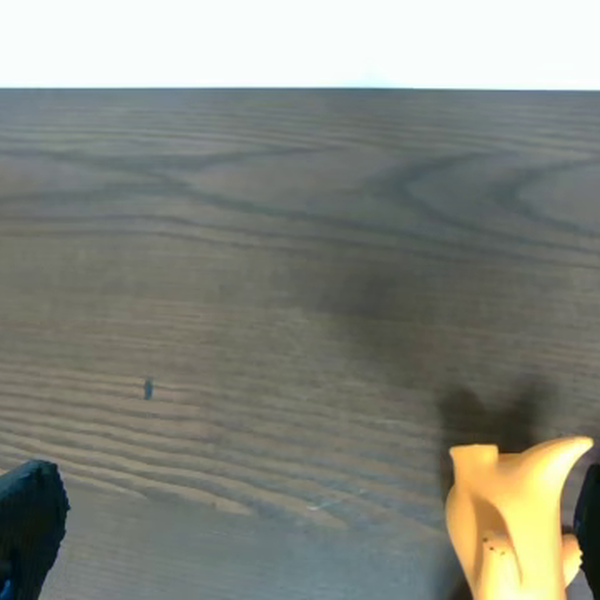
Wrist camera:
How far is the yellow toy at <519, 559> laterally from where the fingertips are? 100 millimeters right or so.
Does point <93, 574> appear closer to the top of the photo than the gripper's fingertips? No.
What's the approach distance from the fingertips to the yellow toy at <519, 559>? Looks like 106 millimeters.
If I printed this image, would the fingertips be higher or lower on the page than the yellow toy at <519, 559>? In the image, the fingertips appear higher than the yellow toy at <519, 559>.
